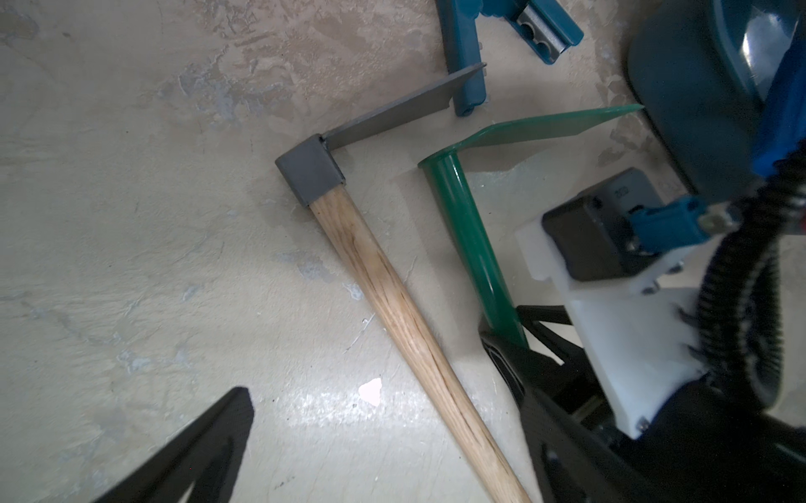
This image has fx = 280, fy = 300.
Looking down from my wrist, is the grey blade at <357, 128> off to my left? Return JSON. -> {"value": true}
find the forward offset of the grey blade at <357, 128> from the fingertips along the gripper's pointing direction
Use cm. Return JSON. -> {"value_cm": 11.8}
